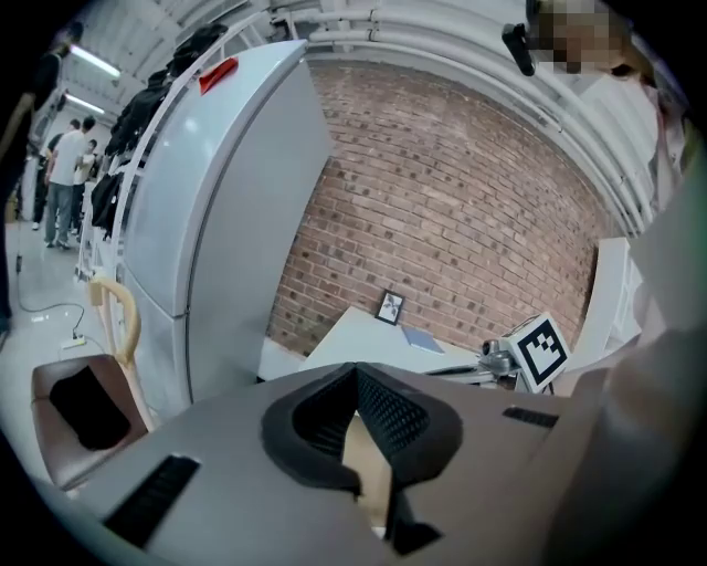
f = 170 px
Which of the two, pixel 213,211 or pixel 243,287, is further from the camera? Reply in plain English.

Looks like pixel 243,287.

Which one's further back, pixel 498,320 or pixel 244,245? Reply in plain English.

Pixel 498,320 is deeper.

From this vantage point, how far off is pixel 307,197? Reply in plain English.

I'd say 29 inches.

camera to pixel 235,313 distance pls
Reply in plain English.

Depth: 22 inches.

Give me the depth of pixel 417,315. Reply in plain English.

About 32 inches.

